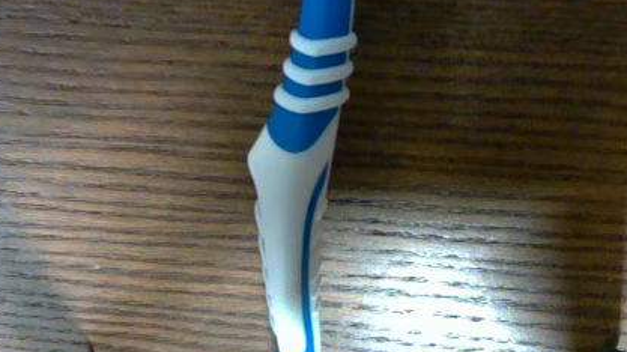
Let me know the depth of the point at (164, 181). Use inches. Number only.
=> 3.2
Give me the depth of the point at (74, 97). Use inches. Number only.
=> 3.0
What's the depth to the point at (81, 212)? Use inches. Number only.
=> 3.3
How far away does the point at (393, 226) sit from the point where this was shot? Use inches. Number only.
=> 3.2
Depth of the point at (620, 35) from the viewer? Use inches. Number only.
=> 2.7
